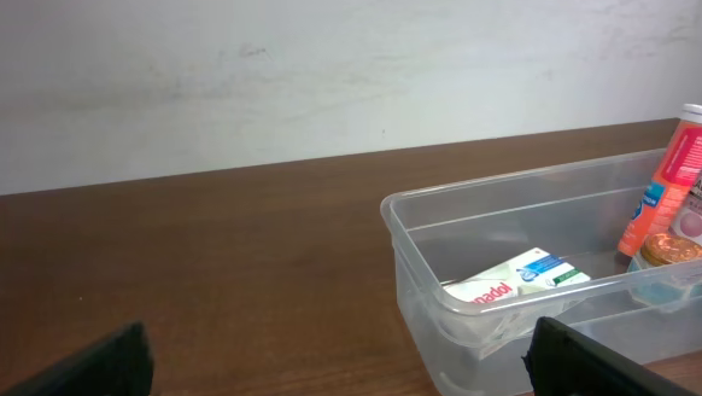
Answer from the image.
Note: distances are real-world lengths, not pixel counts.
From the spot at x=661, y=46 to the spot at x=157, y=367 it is 0.81m.
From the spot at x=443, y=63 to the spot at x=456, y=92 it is 0.05m.
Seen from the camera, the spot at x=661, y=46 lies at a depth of 0.63m.
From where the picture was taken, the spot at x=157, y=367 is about 0.30m away.
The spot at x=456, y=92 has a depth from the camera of 0.61m.
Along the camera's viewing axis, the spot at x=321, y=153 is 0.63m out.
